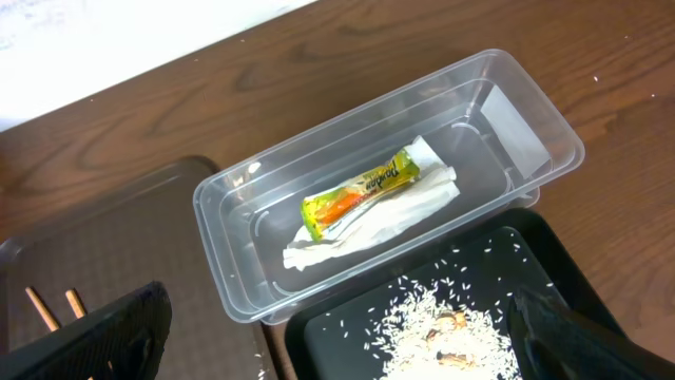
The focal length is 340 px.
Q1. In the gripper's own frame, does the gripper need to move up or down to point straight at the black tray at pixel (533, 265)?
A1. It's down in the gripper's frame.

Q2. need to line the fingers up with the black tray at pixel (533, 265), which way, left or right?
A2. It's right for the black tray at pixel (533, 265).

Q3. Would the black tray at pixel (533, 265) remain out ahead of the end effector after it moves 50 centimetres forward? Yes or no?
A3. no

